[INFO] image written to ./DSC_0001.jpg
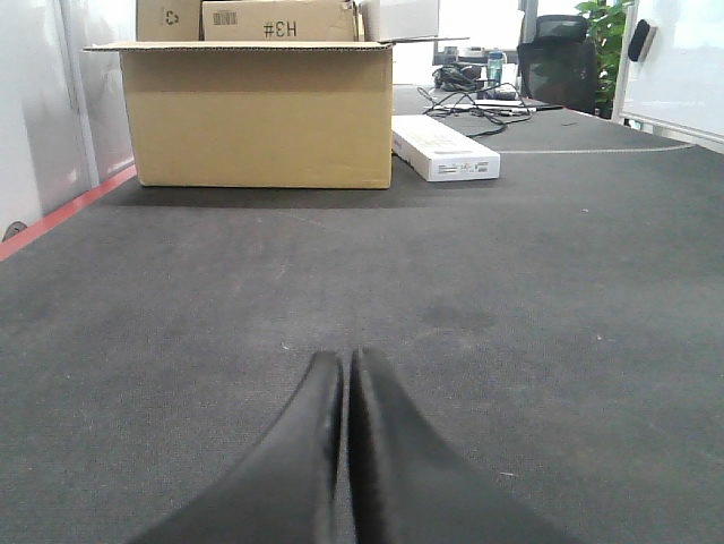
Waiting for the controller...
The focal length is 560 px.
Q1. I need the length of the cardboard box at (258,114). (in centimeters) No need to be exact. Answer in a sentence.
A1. The maximum extent of the cardboard box at (258,114) is roughly 44 centimeters.

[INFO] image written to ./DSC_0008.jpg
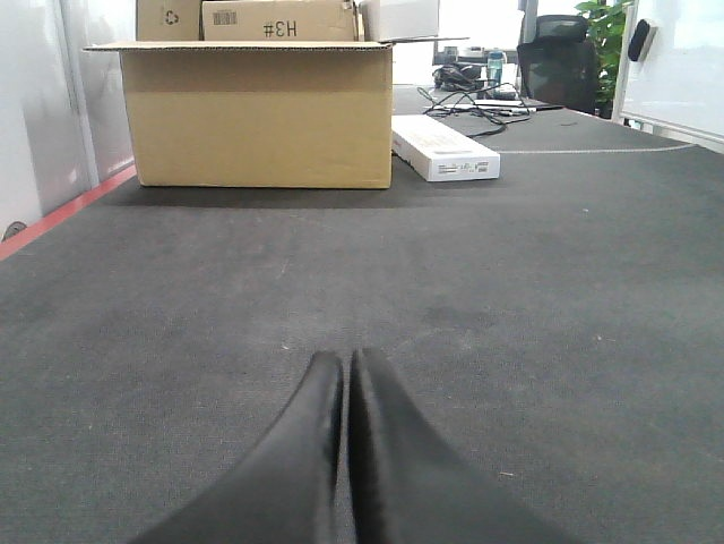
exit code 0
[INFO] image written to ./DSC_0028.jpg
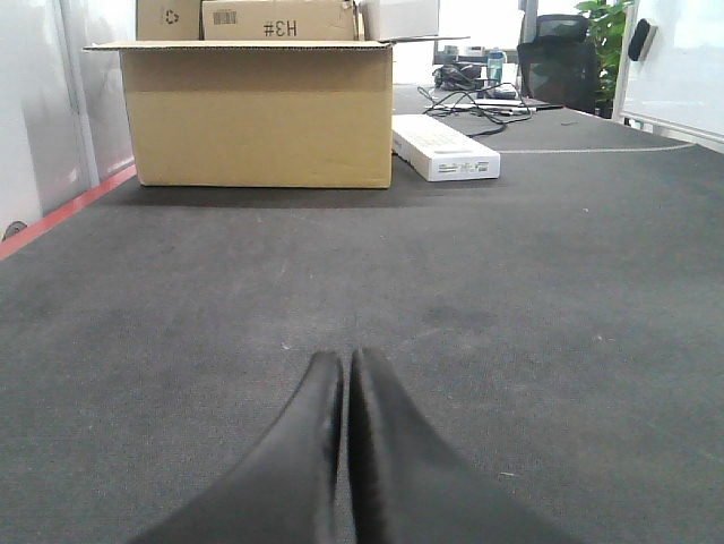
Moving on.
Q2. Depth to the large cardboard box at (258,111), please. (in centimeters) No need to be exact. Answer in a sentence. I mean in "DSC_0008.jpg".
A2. The large cardboard box at (258,111) is at a depth of 92 centimeters.

